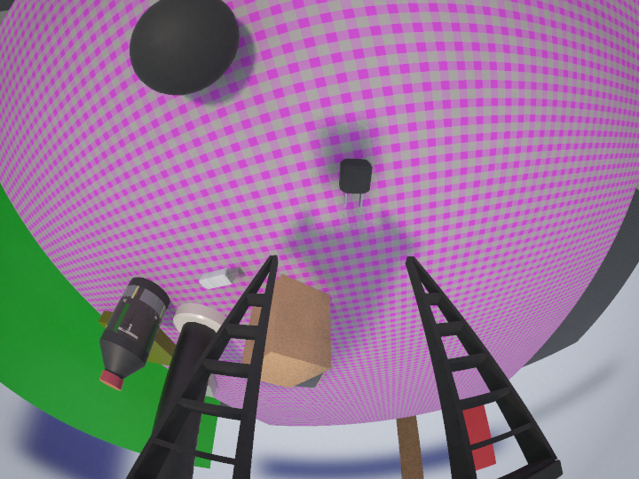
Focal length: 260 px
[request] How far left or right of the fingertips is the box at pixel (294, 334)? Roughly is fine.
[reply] left by 3cm
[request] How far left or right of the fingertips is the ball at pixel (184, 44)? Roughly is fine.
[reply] left by 7cm
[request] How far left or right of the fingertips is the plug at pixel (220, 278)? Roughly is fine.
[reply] left by 12cm
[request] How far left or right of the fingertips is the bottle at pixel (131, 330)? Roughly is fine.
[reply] left by 23cm
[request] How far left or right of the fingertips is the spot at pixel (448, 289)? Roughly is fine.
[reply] right by 15cm
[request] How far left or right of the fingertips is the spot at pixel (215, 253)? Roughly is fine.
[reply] left by 12cm
